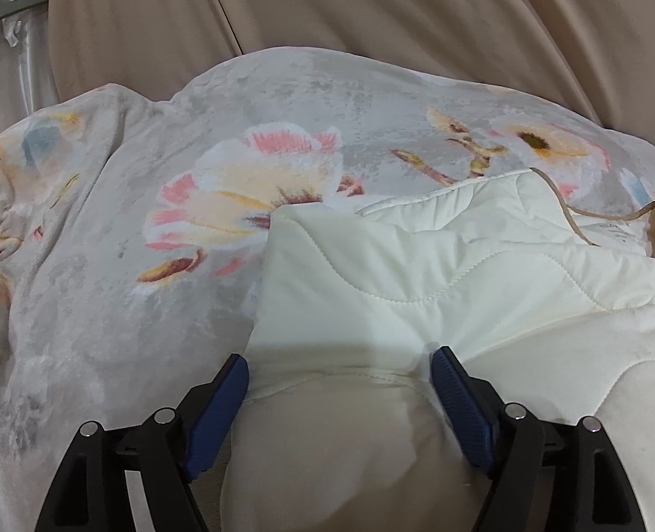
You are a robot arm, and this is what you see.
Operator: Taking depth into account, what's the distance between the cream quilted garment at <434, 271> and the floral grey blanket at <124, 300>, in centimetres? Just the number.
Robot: 19.4
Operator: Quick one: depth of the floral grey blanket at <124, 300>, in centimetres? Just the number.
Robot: 16.8
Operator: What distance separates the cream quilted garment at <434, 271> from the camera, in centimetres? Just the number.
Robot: 12.7
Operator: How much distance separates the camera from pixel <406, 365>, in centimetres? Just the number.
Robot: 11.2
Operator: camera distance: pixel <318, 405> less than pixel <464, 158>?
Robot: yes
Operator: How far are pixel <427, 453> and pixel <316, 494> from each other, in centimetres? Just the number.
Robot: 4.1
